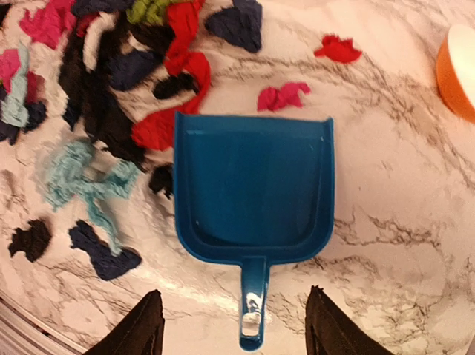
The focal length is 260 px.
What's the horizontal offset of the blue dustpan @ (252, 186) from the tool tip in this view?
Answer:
right: 16 millimetres
